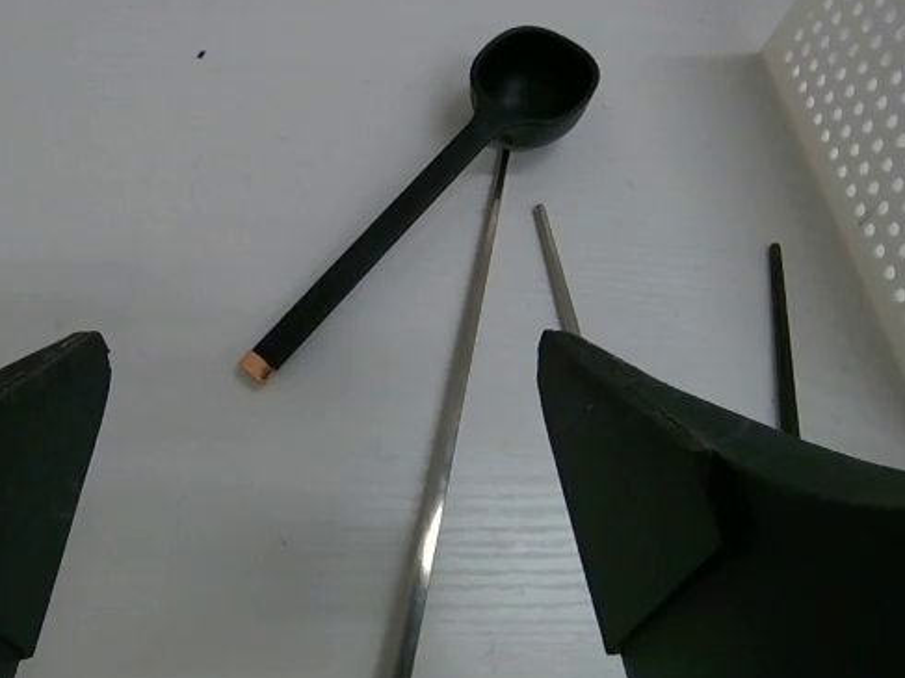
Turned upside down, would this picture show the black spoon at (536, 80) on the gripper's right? no
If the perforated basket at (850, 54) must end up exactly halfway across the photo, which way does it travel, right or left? left
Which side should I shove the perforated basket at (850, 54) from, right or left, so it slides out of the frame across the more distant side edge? right
